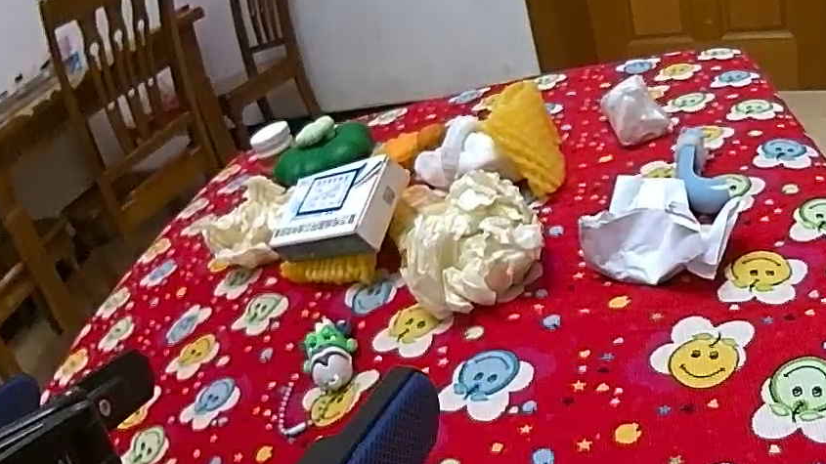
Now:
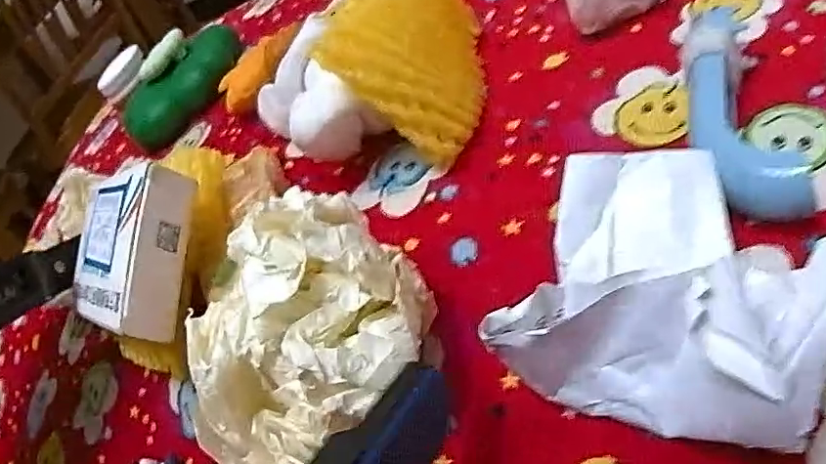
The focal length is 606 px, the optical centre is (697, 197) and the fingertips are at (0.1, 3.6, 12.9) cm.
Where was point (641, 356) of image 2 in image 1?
[645, 246]
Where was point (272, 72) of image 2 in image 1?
[432, 144]
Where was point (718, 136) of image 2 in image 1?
[688, 174]
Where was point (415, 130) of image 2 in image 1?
[533, 175]
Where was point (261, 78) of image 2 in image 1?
[416, 150]
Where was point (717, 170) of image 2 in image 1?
[685, 186]
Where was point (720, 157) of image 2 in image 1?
[687, 182]
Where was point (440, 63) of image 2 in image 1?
[546, 145]
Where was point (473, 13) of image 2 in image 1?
[557, 132]
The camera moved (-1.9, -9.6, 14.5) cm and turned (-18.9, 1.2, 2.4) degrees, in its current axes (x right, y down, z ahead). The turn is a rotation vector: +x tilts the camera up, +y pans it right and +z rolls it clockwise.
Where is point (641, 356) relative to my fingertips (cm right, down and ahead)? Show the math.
Same point in image 1: (645, 246)
Lens distortion: small
Without the rotation = (645, 246) rotated by (18.9, -1.2, -2.4) degrees = (628, 45)
Parallax in y = 45 - 356 = -311 px
Pixels from centre = 45 - 197 = -152 px
Depth = (focal length × move down - pixels from centre × move ahead) / parallax = (606 × (-9.6) - (-152) × 14.5) / (-311) = (-5817.6 - (-2204)) / (-311) = -3613.6 / (-311) = 11.6 cm
Right of the camera = (x - centre x) × depth / focal length = (641 - 697) × 11.6 / 606 = -1.1 cm
Down from the camera = (y - centre y) × depth / focal length = (356 - 197) × 11.6 / 606 = 3.0 cm
Offset = (right, down, depth) - fingertips = (-1.1, 3.0, 11.6) - (0.1, 3.6, 12.9) = (-1.2, -0.6, -1.3) cm
Would closing now pinch that exact spot? yes
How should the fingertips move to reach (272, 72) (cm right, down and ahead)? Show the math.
Same point in image 1: (432, 144)
Lens distortion: too large to triangulate
Estimated depth ≈ 21.7 cm
Right of the camera ≈ -19.0 cm
Down from the camera ≈ -5.6 cm
Offset = (right, down, depth) - fingertips = (-19.0, -5.6, 21.7) - (0.1, 3.6, 12.9) = (-19.1, -9.2, 8.8) cm
Would closing now pinch that exact spot? no
